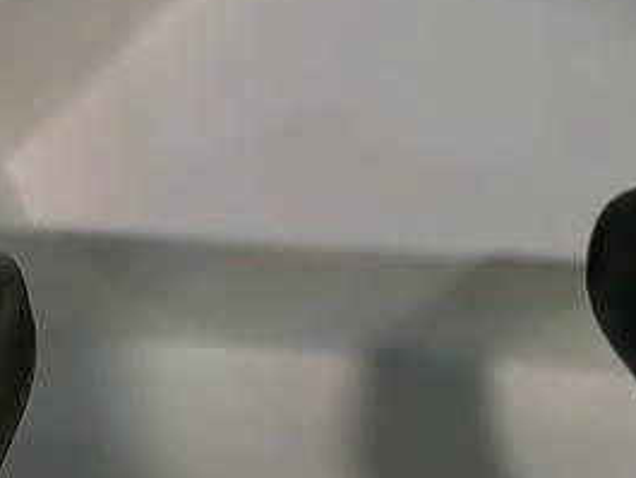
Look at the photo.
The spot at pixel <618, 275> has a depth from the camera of 10.3 centimeters.
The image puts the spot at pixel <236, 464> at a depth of 13.7 centimeters.
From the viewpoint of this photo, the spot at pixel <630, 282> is 10.0 centimeters away.
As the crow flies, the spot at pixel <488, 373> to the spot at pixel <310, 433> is 2.6 centimeters.
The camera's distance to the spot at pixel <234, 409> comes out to 14.0 centimeters.
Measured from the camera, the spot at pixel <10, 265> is 10.3 centimeters away.
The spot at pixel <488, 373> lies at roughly 14.0 centimeters from the camera.
